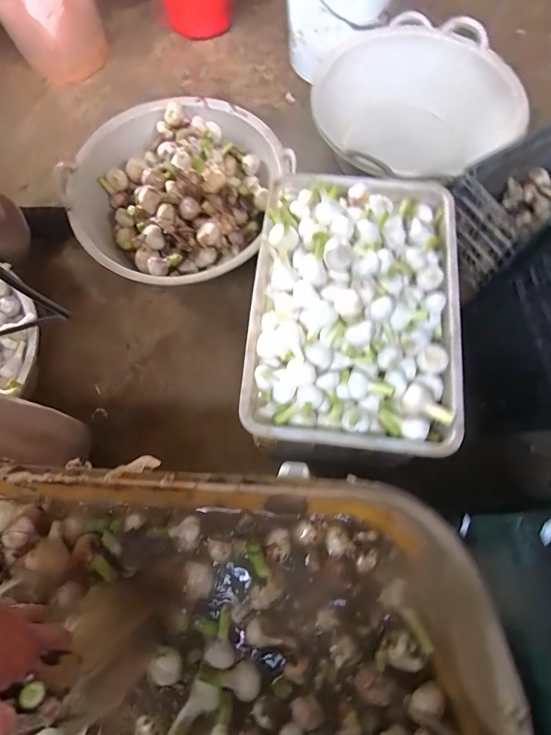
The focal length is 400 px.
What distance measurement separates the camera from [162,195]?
3.246 feet

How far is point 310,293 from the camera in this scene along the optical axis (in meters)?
0.688

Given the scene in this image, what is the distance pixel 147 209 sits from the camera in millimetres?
981

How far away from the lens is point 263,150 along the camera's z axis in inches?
40.15

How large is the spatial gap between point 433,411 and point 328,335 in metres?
0.209

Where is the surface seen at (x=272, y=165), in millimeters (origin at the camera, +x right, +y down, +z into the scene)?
(-7, -508, 1017)

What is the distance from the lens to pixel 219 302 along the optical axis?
0.977 metres

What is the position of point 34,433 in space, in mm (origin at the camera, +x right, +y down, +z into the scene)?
(-406, 112, 681)

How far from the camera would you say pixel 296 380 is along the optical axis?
0.673 metres

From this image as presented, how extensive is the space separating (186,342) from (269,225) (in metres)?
0.353

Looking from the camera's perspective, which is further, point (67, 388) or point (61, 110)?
point (61, 110)

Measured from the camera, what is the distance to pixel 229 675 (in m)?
0.591

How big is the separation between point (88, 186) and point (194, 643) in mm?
1067

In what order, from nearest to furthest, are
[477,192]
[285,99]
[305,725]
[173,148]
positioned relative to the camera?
[305,725]
[477,192]
[173,148]
[285,99]

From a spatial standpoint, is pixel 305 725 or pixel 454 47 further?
pixel 454 47

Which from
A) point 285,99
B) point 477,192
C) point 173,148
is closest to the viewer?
point 477,192

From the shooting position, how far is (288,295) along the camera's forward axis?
2.360 ft

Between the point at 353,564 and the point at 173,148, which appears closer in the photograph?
the point at 353,564

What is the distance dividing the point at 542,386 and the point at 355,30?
104.4 centimetres

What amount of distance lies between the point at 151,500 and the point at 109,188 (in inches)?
32.92

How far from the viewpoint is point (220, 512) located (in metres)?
0.657

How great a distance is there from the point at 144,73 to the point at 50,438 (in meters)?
1.310

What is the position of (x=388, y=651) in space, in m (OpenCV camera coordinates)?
(0.161, 0.406, 0.578)
